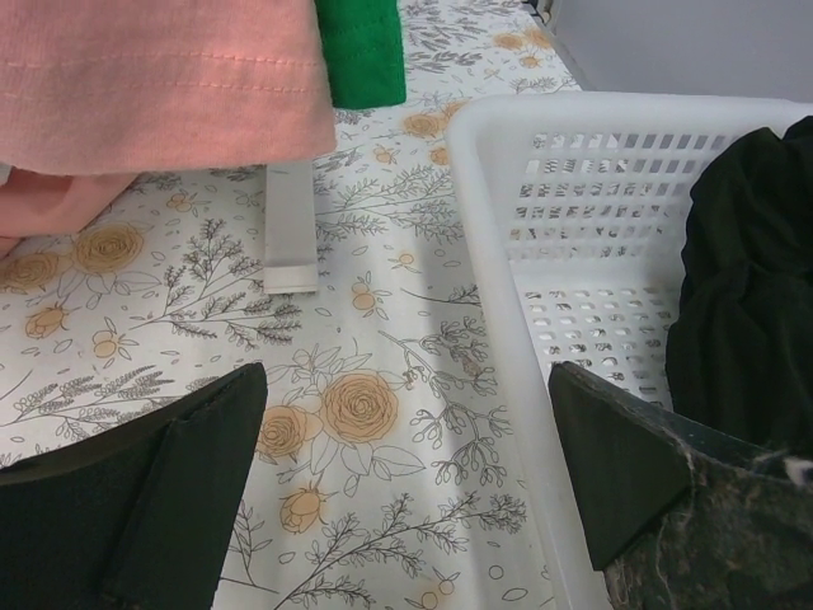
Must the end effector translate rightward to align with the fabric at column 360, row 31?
no
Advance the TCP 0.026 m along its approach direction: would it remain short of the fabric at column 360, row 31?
yes
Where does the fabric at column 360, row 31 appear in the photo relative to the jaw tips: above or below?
above
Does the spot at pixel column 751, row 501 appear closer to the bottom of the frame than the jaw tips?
yes
